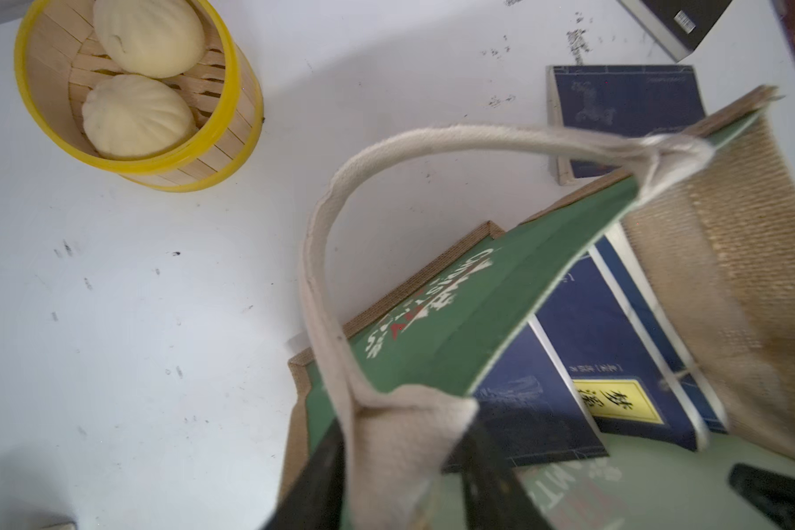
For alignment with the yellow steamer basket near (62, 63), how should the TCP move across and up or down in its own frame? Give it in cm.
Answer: left: 30.0 centimetres; up: 11.4 centimetres
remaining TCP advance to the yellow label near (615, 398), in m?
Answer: 0.073 metres
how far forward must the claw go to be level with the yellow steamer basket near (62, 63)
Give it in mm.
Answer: 244 millimetres
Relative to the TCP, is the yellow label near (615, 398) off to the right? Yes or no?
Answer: yes
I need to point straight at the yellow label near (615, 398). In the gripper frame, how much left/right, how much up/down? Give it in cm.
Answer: right: 14.0 centimetres; down: 7.6 centimetres
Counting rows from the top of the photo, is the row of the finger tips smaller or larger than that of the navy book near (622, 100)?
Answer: larger
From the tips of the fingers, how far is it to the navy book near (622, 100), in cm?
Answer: 42.6 centimetres
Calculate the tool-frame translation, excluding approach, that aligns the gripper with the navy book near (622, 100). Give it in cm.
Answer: right: 25.7 centimetres; up: 8.6 centimetres
